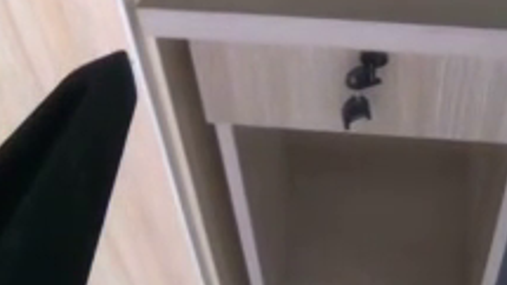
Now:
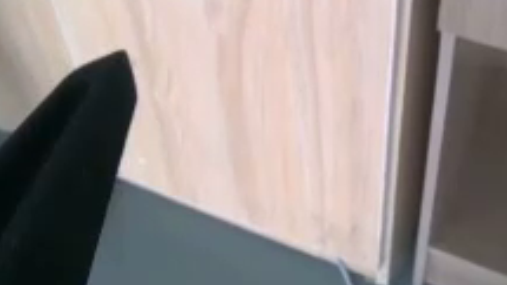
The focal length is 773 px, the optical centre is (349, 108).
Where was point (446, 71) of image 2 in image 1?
[233, 158]
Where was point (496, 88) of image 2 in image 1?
hidden
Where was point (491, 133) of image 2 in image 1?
[310, 176]
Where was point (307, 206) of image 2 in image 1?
out of view
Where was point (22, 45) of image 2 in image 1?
out of view
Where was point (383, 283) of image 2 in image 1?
out of view
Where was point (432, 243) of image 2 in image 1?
out of view
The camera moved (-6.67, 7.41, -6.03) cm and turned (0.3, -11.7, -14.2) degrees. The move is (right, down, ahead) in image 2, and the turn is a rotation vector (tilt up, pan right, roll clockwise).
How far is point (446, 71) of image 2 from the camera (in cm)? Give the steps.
Match in image 1: (233, 158)
Lens distortion: small
Without the rotation = (233, 158) rotated by (-0.3, 11.7, 14.2) degrees = (381, 151)
Parallax in y = 151 - 71 = 80 px
Pixels from centre = 151 - 108 = 43 px
Depth = (focal length * move down - pixels from centre * move ahead) / parallax = (773 * 7.41 - 43 * (-6.03)) / 80 = (5727.93 - (-259.29)) / 80 = 5987.22 / 80 = 74.8 cm
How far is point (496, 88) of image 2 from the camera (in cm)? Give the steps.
Match in image 1: hidden, so can't triangulate
Depth ≈ 115.2 cm
